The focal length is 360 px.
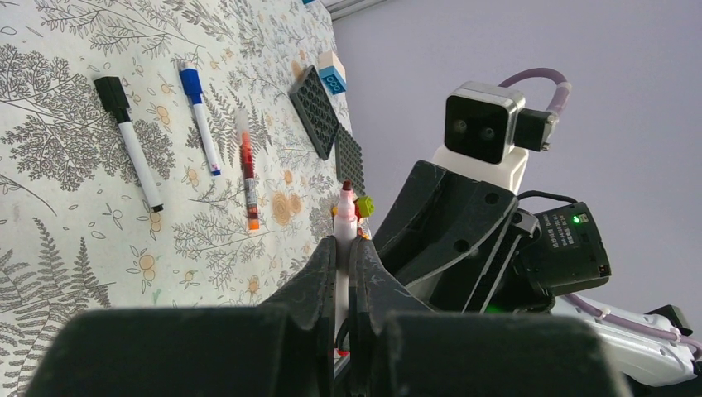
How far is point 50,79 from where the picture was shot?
0.748 feet

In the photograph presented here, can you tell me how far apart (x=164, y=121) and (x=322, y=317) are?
30.4 cm

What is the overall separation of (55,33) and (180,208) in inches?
5.81

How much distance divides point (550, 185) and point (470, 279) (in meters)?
0.655

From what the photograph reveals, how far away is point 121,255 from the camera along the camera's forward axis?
9.86 inches

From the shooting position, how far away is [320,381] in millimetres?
61

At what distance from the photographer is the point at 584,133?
721 mm

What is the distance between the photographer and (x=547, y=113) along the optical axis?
0.677ft

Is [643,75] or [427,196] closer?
[427,196]

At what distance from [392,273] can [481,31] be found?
2.518ft

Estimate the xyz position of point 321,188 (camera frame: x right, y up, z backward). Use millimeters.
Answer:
(-52, 24, -602)

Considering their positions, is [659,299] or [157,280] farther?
[659,299]

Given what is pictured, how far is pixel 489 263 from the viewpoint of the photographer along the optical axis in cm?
19.6

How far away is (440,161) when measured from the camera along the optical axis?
9.49 inches

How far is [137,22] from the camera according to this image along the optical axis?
303 mm

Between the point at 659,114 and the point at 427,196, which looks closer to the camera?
the point at 427,196

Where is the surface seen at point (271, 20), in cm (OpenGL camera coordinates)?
(-12.5, 28.3, -54.9)
